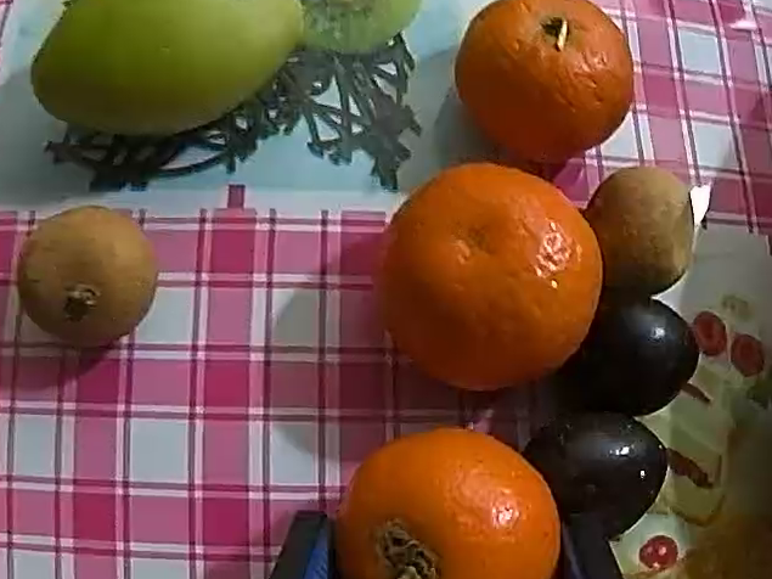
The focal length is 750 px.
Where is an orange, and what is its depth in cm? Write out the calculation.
Location: (488, 276)
Endpoints: (452, 384), (523, 173)
Size in the image = √((523 - 452)² + (384 - 173)²) = 223 px
Physical size ≈ 3.8 cm
Depth = focal length × physical size / size in the image = 750 × 3.8 / 223 = 12.8 cm
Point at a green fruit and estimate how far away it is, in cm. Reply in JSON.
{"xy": [184, 29], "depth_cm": 12.0}
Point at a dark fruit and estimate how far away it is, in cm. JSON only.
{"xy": [603, 464], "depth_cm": 12.5}
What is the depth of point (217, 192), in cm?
14.8
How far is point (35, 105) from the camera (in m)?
0.145
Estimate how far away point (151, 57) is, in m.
0.120
